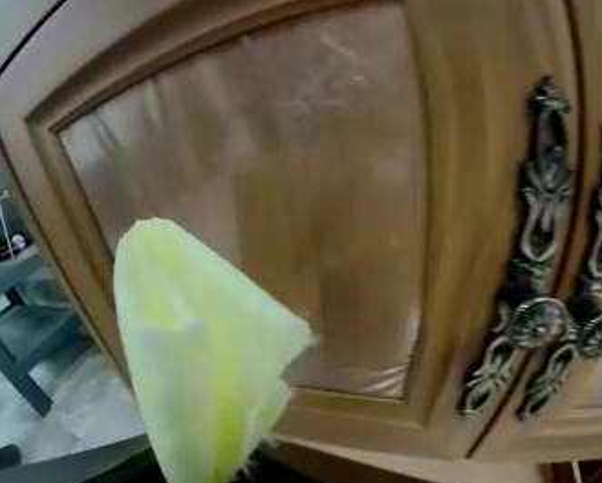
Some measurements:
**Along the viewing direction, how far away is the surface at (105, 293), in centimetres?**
15.2cm

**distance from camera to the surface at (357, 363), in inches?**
5.5in

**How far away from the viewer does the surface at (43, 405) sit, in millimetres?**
498mm

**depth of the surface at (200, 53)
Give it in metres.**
0.091m

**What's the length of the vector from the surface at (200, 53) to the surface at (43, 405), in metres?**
1.008m

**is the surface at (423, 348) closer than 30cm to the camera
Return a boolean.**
True

